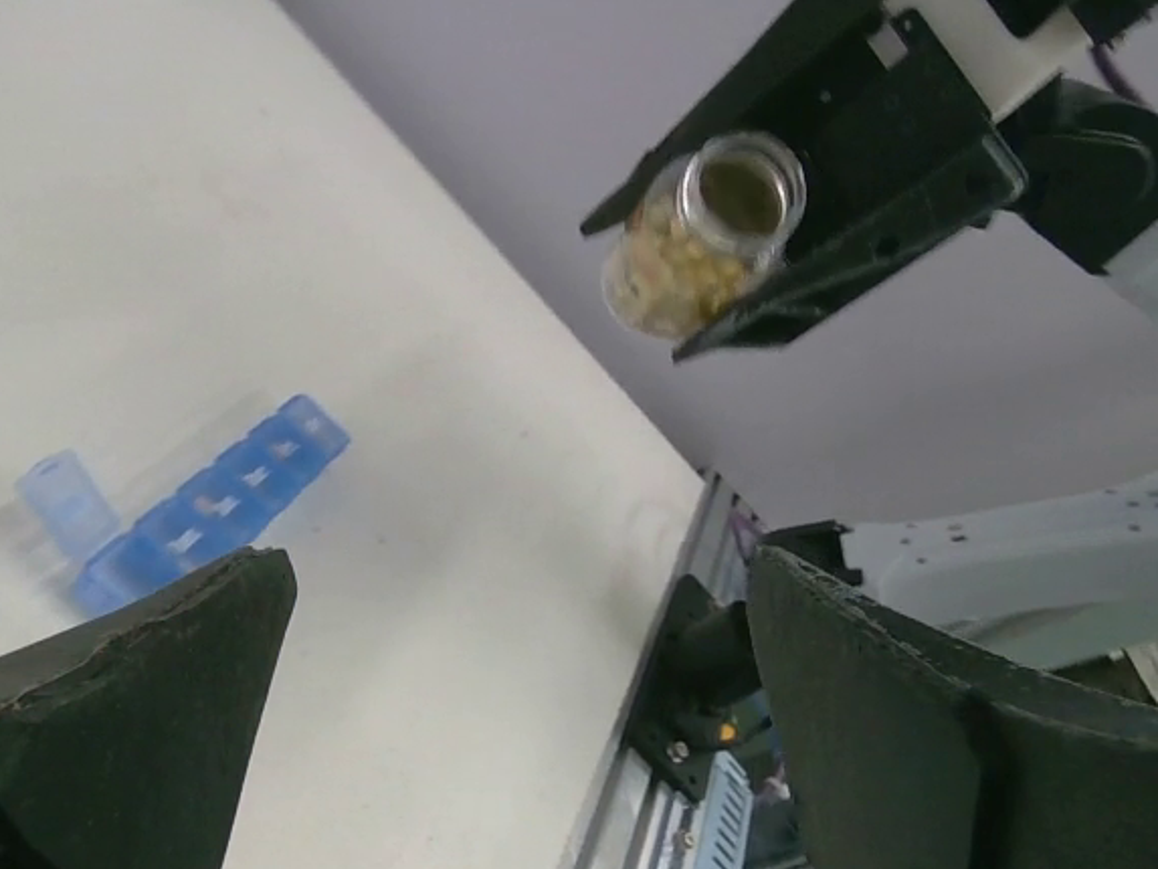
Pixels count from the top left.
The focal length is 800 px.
Between the jar and the strip, the one lying at greater depth is the strip.
The real width of the jar is roughly 4.7 centimeters.
In real life, the jar is about 8.0 centimeters long.
